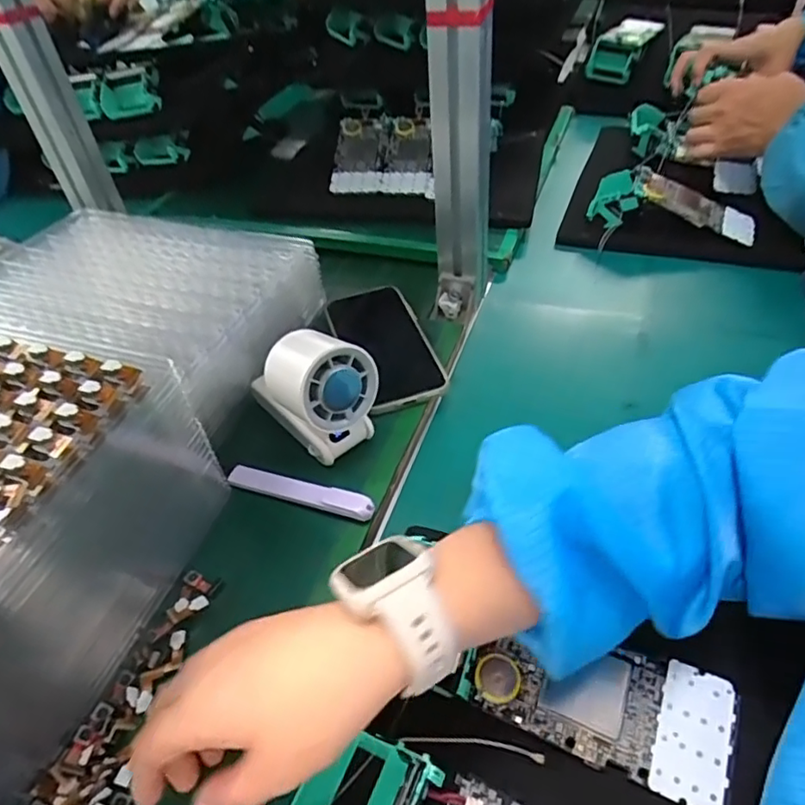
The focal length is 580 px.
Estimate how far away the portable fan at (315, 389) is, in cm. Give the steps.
Endpoints: (277, 341), (373, 436)
Physical size ≈ 9.6 cm
Apparent size = √((373 - 277)² + (436 - 341)²) = 135 px
Depth = focal length × physical size / apparent size = 580 × 9.6 / 135 = 41.2 cm
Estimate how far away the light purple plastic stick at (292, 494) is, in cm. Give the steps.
Endpoints: (230, 472), (374, 511)
Physical size ≈ 10.5 cm
Apparent size = √((374 - 230)² + (511 - 472)²) = 149 px
Depth = focal length × physical size / apparent size = 580 × 10.5 / 149 = 40.9 cm
